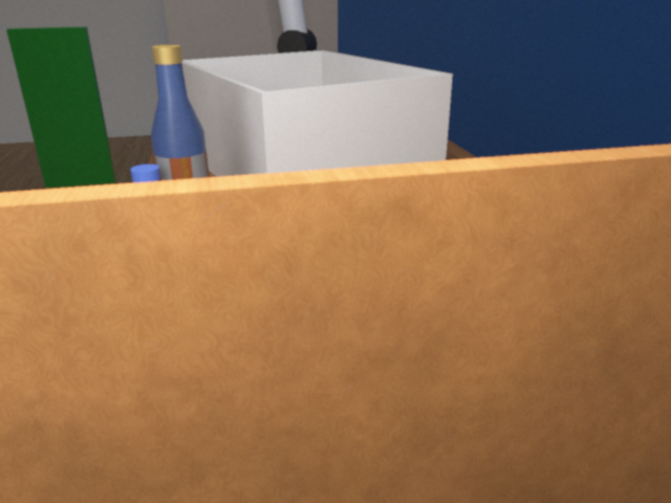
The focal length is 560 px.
measured depth of pixel [144, 166] (mm): 620
measured depth of pixel [306, 169] (mm): 754
measured depth of pixel [578, 458] (mm): 394
measured depth of pixel [630, 428] (mm): 392
measured depth of pixel [461, 161] (mm): 294
measured depth of pixel [177, 148] (mm): 621
